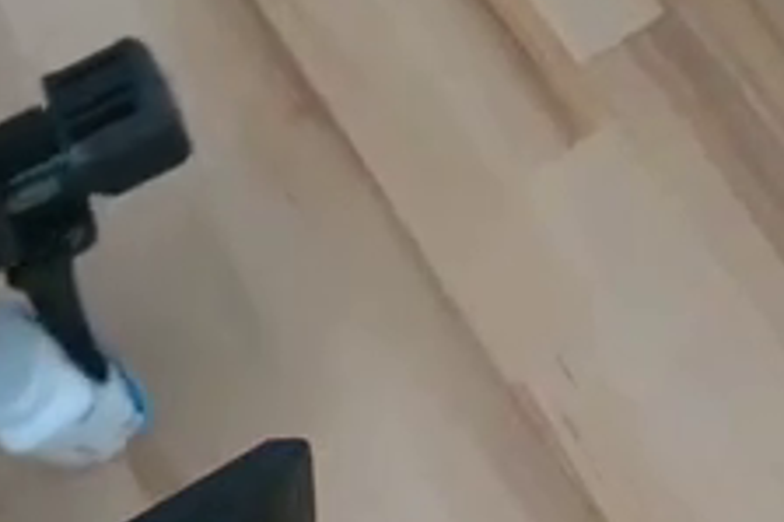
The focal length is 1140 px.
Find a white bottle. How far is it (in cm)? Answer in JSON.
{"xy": [64, 418], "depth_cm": 37.7}
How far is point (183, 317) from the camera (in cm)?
44.5
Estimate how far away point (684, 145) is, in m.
0.445
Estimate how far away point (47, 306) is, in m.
0.353
